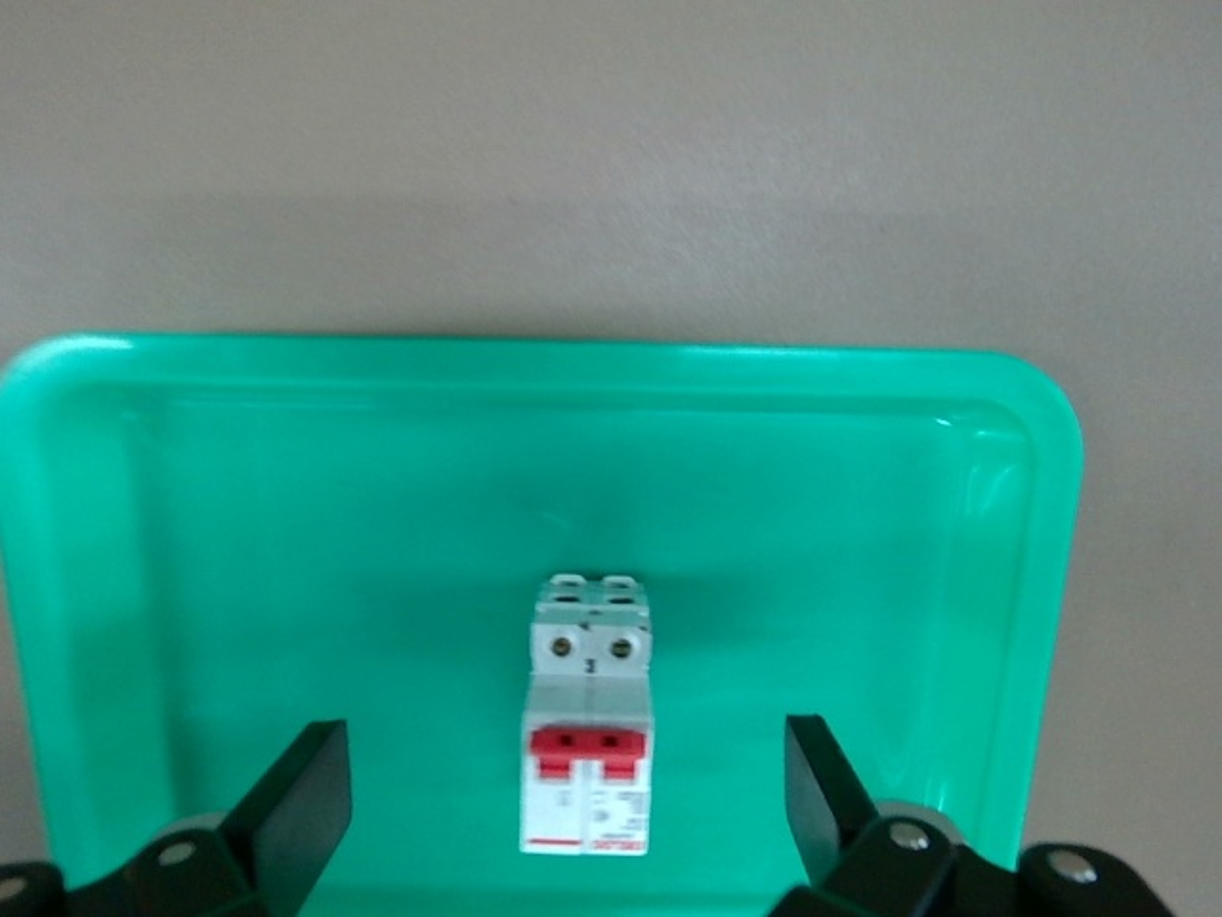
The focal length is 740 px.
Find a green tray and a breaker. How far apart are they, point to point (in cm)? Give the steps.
Green tray: pixel (136, 497), depth ≈ 25.0 cm
Breaker: pixel (594, 744), depth ≈ 20.2 cm
Difference across the image ≈ 17.1 cm
Depth difference = 25.0 - 20.2 = 4.8 cm
Distance = √(difference across the image² + depth difference²) = √(17.1² + 4.8²) = 17.8 cm
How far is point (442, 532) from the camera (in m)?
0.256
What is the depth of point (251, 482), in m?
0.251
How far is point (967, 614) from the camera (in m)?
0.254
